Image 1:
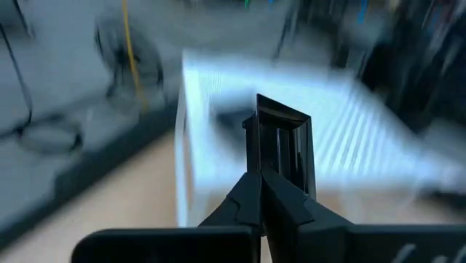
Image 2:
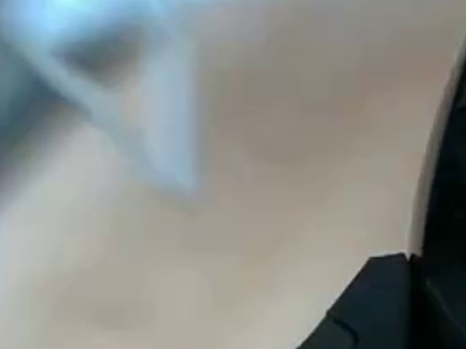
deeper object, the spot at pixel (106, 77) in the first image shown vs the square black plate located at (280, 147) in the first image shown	the spot at pixel (106, 77) in the first image shown
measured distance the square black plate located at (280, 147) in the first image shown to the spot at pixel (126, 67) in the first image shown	170.7 cm
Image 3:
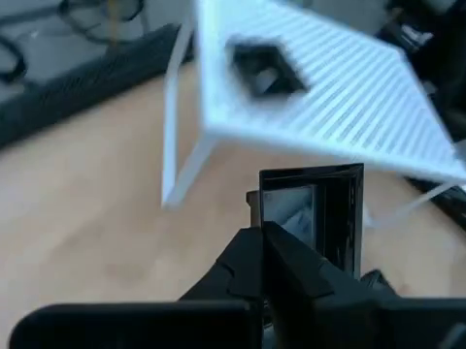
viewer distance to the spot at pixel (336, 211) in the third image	12.5 cm
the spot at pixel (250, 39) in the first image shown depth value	350.9 cm
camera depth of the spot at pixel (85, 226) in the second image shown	39.0 cm
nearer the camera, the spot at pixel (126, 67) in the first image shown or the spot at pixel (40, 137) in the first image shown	the spot at pixel (40, 137) in the first image shown
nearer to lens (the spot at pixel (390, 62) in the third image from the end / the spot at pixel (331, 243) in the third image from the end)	the spot at pixel (331, 243) in the third image from the end
